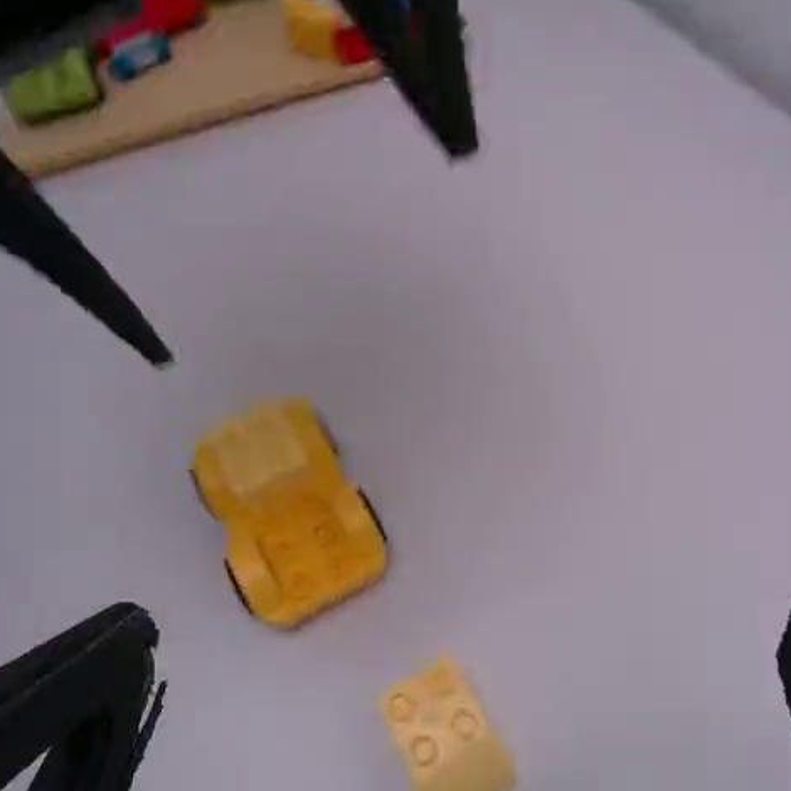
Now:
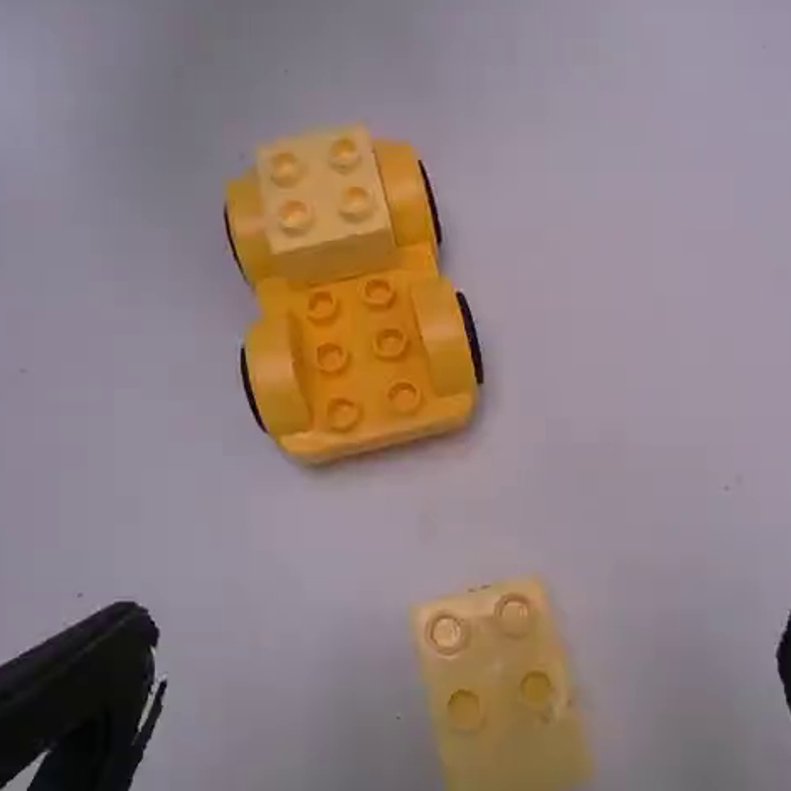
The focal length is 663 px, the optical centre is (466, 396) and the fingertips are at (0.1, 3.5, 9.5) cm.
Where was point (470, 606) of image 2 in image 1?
[412, 685]
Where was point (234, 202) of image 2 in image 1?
[200, 468]
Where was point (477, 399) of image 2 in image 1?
[388, 556]
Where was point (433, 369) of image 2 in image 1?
[354, 543]
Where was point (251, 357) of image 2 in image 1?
[234, 563]
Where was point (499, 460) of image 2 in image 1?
[411, 591]
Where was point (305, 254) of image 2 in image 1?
[255, 491]
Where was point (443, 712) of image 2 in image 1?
[409, 754]
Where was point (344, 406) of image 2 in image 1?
[302, 580]
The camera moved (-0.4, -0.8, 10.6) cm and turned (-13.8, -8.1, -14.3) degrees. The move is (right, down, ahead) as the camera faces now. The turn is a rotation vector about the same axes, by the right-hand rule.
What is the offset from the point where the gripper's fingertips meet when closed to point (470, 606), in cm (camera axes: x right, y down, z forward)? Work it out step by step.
In image 1: (412, 685)
Lens distortion: small
Corrected for the turn = (412, 685) rotated by (13.8, 8.1, 14.3) degrees = (460, 501)
Shift in y = 501 − 606 = -105 px
Pixels from centre = 501 − 396 = 105 px
Depth = (focal length × move down − pixels from centre × move ahead) ÷ shift = (663 × (-0.8) − 105 × 10.6) ÷ (-105) = (-530.4 − 1113) ÷ (-105) = -1643.4 ÷ (-105) = 15.7 cm
Right of the camera = (x − centre x) × depth ÷ focal length = (470 − 466) × 15.7 ÷ 663 = 0.1 cm
Down from the camera = (y − centre y) × depth ÷ focal length = (606 − 396) × 15.7 ÷ 663 = 5.0 cm
From the fingertips = (right, down, depth) − fingertips = (0.1, 5.0, 15.7) − (0.1, 3.5, 9.5) = (0.0, 1.5, 6.2) cm
Would closing now pinch that exact spot? no
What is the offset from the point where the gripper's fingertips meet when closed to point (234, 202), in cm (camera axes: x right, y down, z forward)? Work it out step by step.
In image 1: (200, 468)
Lens distortion: small
Corrected for the turn = (200, 468) rotated by (13.8, 8.1, 14.3) degrees = (311, 255)
Shift in x = 311 − 234 = 77 px
Pixels from centre = 311 − 466 = -155 px
Depth = (focal length × move right − pixels from centre × move ahead) ÷ shift = (663 × (-0.4) − (-155) × 10.6) ÷ 77 = (-265.2 − (-1643)) ÷ 77 = 1377.8 ÷ 77 = 17.9 cm
Right of the camera = (x − centre x) × depth ÷ focal length = (234 − 466) × 17.9 ÷ 663 = -6.3 cm
Down from the camera = (y − centre y) × depth ÷ focal length = (202 − 396) × 17.9 ÷ 663 = -5.2 cm
From the fingertips = (right, down, depth) − fingertips = (-6.3, -5.2, 17.9) − (0.1, 3.5, 9.5) = (-6.4, -8.7, 8.4) cm
Would closing now pinch that exact spot? no
